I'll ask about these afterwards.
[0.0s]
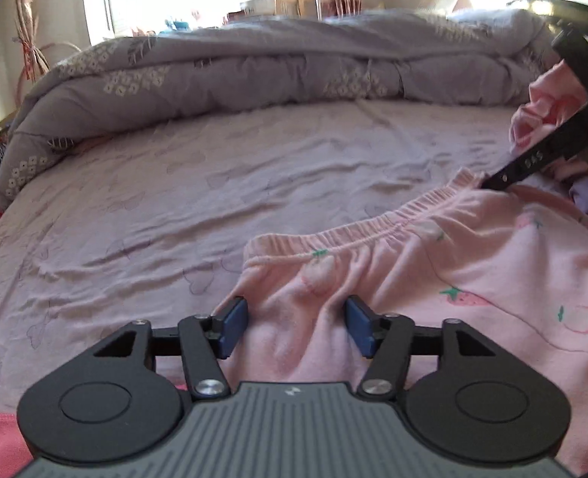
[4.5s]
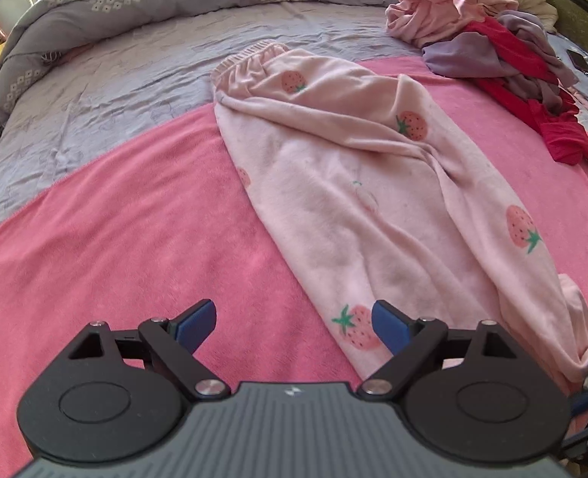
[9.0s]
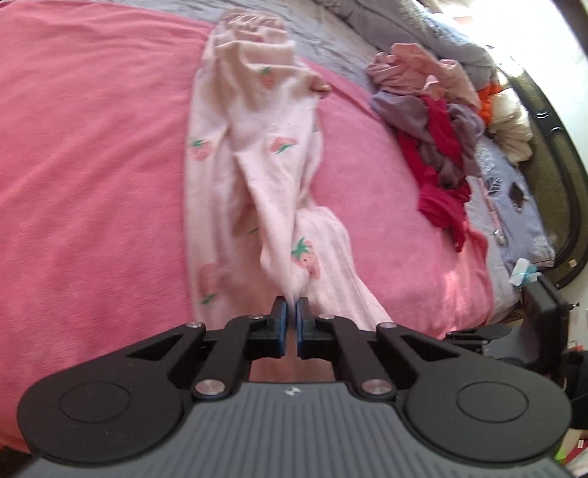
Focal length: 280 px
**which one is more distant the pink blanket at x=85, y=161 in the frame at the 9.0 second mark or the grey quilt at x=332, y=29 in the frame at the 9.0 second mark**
the grey quilt

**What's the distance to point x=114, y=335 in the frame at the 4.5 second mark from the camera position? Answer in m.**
roughly 0.08 m

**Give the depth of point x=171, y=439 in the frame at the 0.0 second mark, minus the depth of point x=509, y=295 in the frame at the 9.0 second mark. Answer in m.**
-0.69 m

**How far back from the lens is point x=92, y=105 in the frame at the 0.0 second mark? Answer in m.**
roughly 0.41 m

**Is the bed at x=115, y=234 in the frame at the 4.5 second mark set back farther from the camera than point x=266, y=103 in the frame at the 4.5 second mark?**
nope

